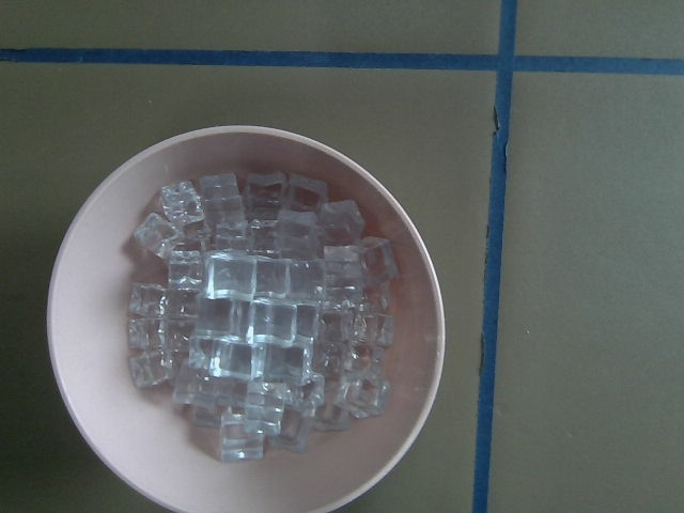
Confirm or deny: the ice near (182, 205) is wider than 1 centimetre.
yes
